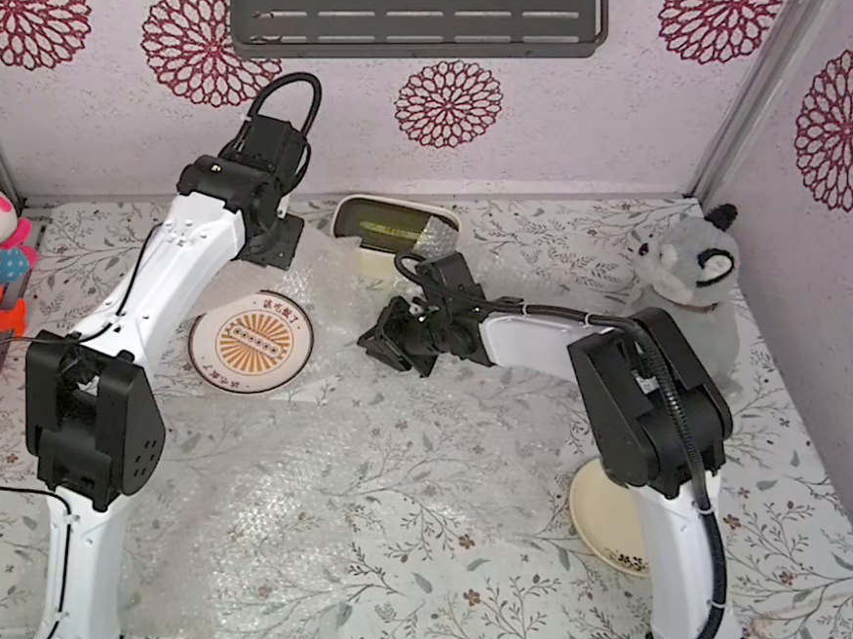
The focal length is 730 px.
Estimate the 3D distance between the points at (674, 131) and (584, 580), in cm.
72.6
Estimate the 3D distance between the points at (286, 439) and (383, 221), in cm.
38.2
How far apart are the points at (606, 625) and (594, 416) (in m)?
0.355
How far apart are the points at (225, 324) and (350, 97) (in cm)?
40.3
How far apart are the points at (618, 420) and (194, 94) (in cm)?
80.5
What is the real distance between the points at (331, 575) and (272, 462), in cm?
15.4
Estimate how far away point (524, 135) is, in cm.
119.9
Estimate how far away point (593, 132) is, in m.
1.189
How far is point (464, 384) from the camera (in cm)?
101.4
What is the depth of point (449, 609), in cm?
82.5
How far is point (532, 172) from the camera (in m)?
1.259
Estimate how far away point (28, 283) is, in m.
1.131
